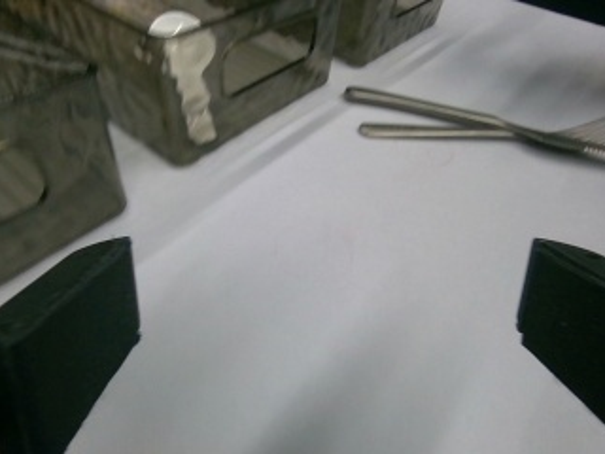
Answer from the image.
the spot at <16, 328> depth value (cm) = 6
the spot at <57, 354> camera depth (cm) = 6
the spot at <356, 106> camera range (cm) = 30
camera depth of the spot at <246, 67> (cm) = 31
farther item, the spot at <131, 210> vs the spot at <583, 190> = spot at <583, 190>
